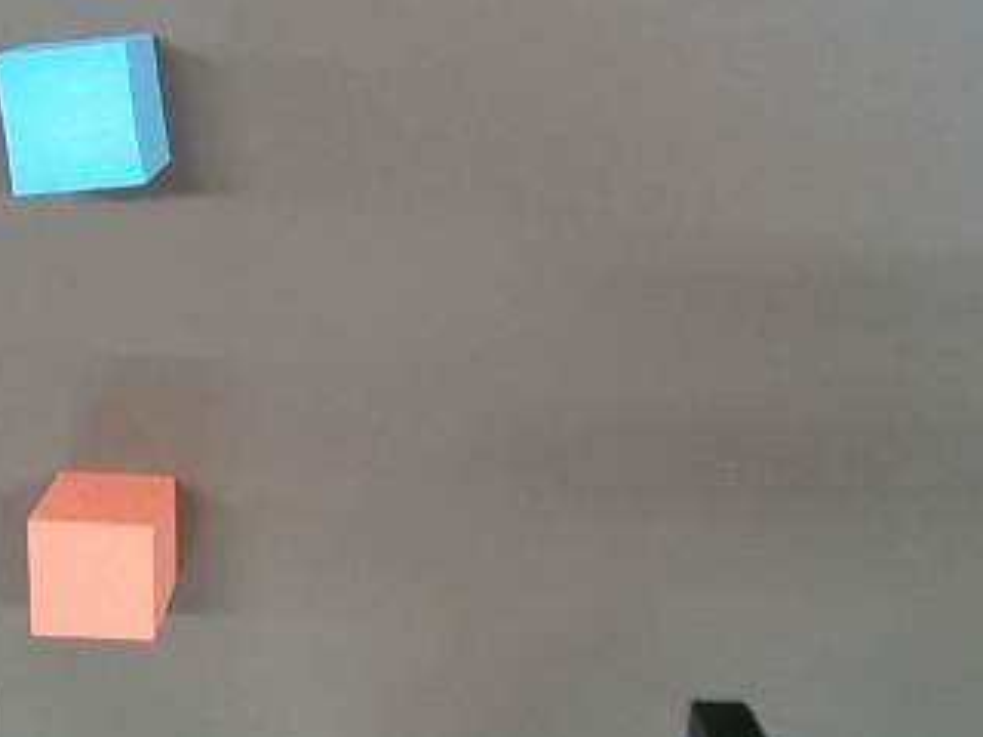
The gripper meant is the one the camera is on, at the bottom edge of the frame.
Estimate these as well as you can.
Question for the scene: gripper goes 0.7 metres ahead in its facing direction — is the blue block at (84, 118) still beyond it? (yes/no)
No
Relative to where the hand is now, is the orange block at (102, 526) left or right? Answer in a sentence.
To bring the tool in line with the orange block at (102, 526), nudge it left.
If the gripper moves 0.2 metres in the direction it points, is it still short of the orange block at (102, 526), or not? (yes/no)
Yes
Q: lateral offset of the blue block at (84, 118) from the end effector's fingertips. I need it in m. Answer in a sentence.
The horizontal offset in the image from the tool tip to the blue block at (84, 118) is 0.133 metres to the left.
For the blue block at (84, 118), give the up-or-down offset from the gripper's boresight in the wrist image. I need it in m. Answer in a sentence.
To line the gripper up with the blue block at (84, 118) in its own frame, it must move 0.094 metres up.
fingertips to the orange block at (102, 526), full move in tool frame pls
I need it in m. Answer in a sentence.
Shift 0.140 metres to the left, 0.097 metres down and 0.392 metres forward.
